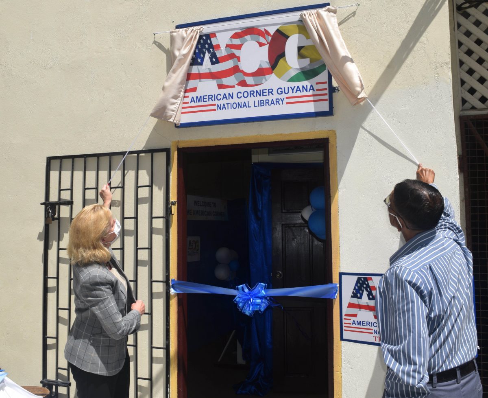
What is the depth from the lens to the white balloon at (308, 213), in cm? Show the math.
Opposite edges: (311, 205), (303, 219)
Actual size across the view ≈ 17.6 cm
Size in pixels = sqrt((311 - 303)^2 + (219 - 205)^2) = 16 px
Focal length ≈ 460 px
Distance from the camera = focal length * actual size / size in pixels = 460 * 17.6 / 16 = 506.0 cm
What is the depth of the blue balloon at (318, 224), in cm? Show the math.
Opposite edges: (319, 209), (319, 239)
Actual size across the view ≈ 30.0 cm
Size in pixels = 239 - 209 = 30 px
Distance from the camera = focal length * actual size / size in pixels = 460 * 30.0 / 30 = 460.0 cm
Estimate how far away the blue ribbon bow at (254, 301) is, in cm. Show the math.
Opposite edges: (233, 300), (269, 300)
Actual size across the view ≈ 27.7 cm
Size in pixels = 269 - 233 = 36 px
Distance from the camera = focal length * actual size / size in pixels = 460 * 27.7 / 36 = 353.9 cm
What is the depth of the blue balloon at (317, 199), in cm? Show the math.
Opposite edges: (317, 186), (317, 209)
Actual size across the view ≈ 22.8 cm
Size in pixels = 209 - 186 = 23 px
Distance from the camera = focal length * actual size / size in pixels = 460 * 22.8 / 23 = 456.0 cm
